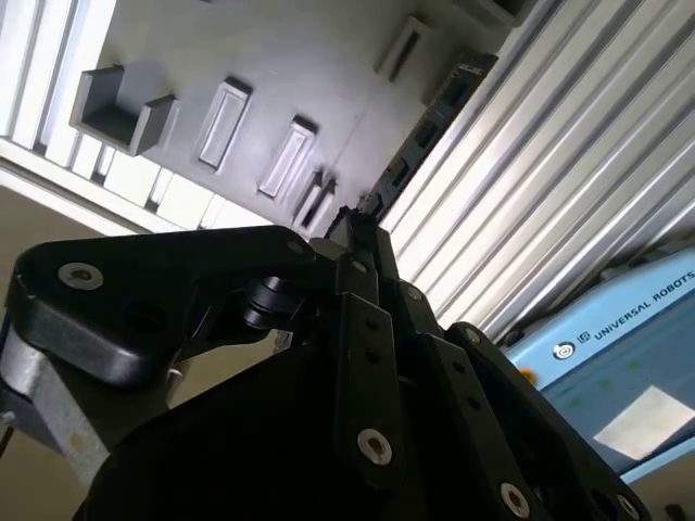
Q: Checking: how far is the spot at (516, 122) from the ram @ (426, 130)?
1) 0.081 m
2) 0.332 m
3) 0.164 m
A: 3)
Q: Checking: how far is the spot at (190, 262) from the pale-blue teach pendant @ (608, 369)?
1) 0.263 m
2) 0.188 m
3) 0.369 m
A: 3)
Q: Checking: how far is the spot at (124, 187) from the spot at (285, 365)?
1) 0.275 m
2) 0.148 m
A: 1)
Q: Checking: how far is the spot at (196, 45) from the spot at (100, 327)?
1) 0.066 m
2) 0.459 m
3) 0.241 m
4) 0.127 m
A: 3)
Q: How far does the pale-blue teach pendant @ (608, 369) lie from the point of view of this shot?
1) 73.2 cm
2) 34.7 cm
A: 2)
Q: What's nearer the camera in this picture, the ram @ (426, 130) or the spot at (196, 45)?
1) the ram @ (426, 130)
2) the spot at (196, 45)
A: 1)
